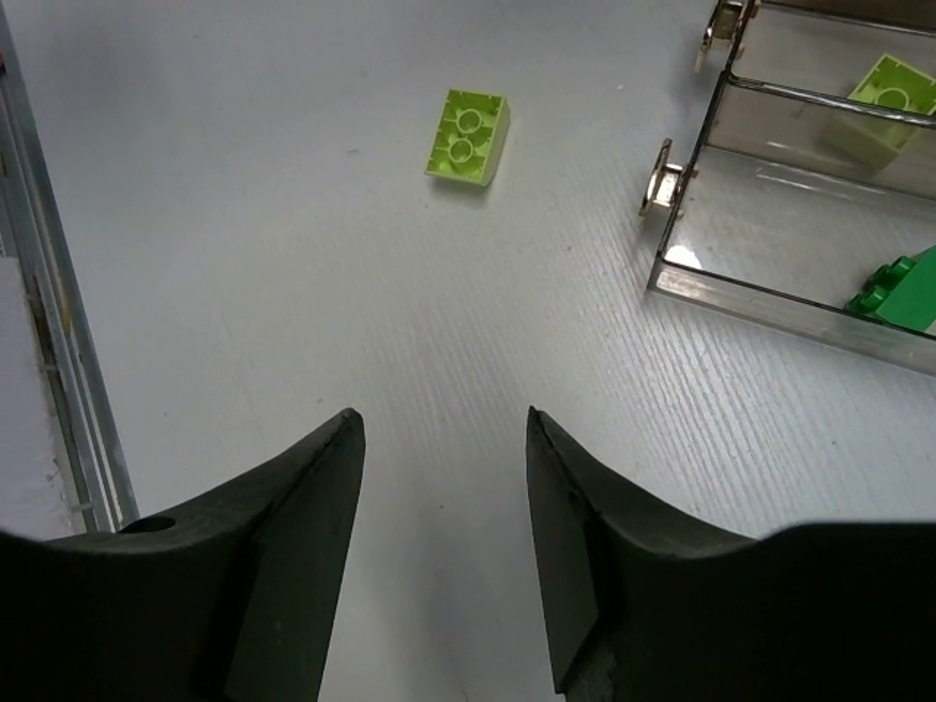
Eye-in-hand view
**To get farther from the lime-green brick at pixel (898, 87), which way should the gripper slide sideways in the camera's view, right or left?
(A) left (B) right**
A

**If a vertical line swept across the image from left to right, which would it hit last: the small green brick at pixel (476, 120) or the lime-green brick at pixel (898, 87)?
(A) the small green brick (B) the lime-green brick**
B

